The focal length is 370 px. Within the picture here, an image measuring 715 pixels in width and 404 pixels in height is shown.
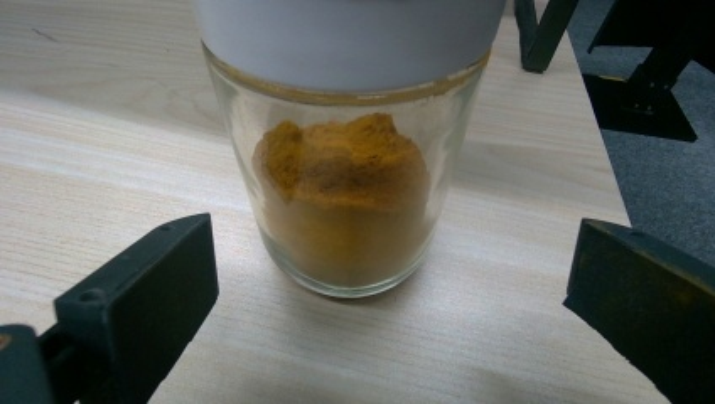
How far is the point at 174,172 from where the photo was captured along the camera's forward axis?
160 millimetres

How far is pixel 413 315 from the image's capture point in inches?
4.74

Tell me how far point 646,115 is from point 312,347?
148.5 cm

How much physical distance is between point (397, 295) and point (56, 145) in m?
0.170

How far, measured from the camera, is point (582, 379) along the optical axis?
0.108 meters

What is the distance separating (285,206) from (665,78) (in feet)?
5.026

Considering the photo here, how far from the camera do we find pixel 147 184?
155mm

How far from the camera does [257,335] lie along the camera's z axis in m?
0.115

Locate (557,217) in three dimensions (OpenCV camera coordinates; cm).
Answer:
(8.1, 0.7, 14.8)

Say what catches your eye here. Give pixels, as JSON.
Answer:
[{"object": "glass jar", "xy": [344, 202]}]

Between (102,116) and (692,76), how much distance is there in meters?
1.923

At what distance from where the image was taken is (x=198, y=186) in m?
0.155

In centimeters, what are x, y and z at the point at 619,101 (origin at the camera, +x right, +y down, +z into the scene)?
(88.7, -33.8, 122.8)

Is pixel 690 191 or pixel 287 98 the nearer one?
pixel 287 98

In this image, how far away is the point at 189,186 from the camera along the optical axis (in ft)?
0.509

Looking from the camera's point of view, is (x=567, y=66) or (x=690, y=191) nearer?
(x=567, y=66)

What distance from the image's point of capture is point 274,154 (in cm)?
7.3

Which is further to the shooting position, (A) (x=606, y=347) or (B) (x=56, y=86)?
(B) (x=56, y=86)
